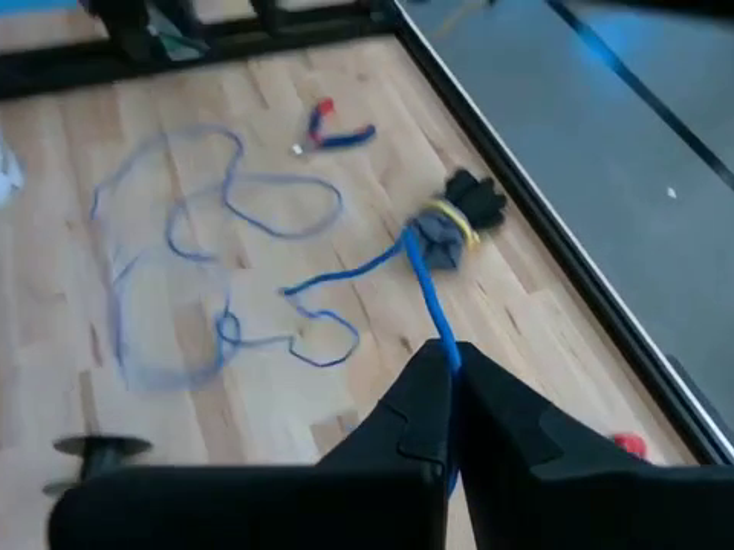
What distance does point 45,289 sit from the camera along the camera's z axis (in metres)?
0.503

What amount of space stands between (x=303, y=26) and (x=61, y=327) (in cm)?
52.3

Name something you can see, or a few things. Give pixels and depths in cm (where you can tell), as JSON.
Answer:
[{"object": "glove", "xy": [454, 216], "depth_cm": 51.9}, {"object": "wire", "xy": [433, 312]}]

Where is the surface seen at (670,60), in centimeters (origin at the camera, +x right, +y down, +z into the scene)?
(138.0, -97.8, 213.7)

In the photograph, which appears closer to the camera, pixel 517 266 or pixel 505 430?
pixel 505 430

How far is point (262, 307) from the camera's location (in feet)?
1.649

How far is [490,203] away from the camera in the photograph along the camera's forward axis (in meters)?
0.556

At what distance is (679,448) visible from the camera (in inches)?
17.38

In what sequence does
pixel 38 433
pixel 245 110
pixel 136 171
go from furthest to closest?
pixel 245 110 > pixel 136 171 > pixel 38 433

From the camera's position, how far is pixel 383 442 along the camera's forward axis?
2.48 inches

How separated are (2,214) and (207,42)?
340 mm

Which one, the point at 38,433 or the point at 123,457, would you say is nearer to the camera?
the point at 123,457

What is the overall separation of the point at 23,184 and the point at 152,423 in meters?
0.327

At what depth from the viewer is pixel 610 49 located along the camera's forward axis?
215.1 centimetres

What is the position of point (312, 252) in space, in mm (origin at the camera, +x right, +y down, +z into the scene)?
(-57, -24, 540)

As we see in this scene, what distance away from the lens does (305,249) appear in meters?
0.542

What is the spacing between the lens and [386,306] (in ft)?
1.672

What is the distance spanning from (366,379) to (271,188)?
10.05 inches
